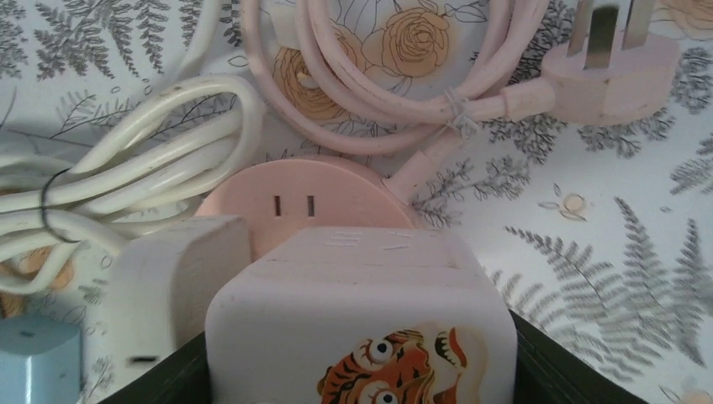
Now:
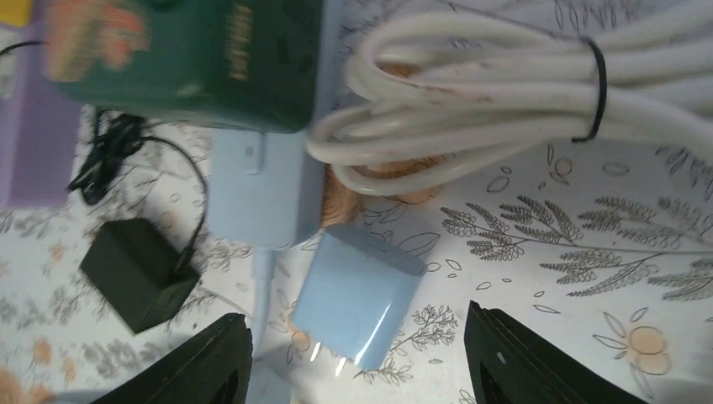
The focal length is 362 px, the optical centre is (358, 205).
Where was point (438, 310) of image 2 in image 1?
[107, 360]
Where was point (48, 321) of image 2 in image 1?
out of view
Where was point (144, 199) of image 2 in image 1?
out of view
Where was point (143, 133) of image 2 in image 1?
out of view
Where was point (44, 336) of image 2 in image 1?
out of view
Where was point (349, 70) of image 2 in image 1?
out of view
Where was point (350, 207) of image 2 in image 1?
[19, 300]
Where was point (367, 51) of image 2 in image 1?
out of view
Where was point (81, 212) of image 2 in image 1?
out of view
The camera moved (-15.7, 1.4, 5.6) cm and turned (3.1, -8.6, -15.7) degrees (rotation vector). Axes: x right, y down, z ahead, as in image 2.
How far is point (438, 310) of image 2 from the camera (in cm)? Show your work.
In image 1: (107, 360)
Lens distortion: small
Without the rotation = (107, 360) rotated by (-3.1, 8.6, 15.7) degrees = (145, 306)
Disparity in x = 145 - 438 = -293 px
Pixels from centre = 145 - 358 = -213 px
Depth = (focal length * move right - pixels from centre * move ahead) / disparity = (362 * (-15.7) - (-213) * 5.6) / (-293) = (-5683.4 - (-1192.8)) / (-293) = -4490.6 / (-293) = 15.3 cm
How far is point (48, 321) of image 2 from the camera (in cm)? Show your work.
In image 1: out of view, so can't triangulate
Depth by eye ≈ 23.5 cm
